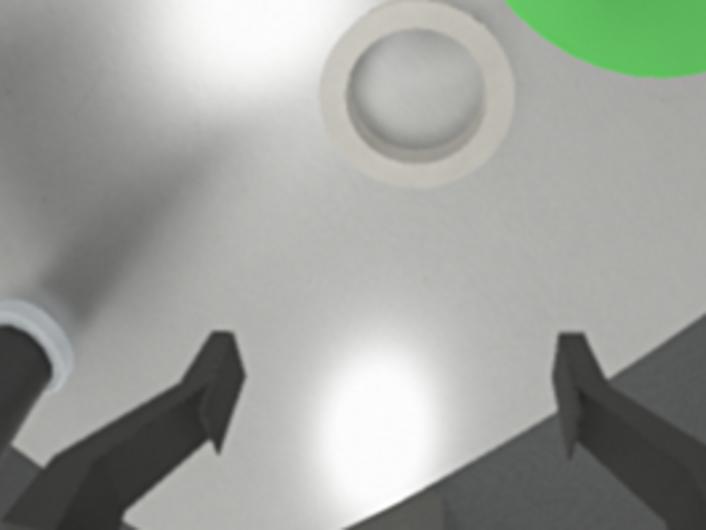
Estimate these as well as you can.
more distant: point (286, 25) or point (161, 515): point (161, 515)
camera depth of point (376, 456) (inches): 19
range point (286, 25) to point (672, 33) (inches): 9
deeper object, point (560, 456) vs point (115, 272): point (560, 456)
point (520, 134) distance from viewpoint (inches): 13
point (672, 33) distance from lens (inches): 10
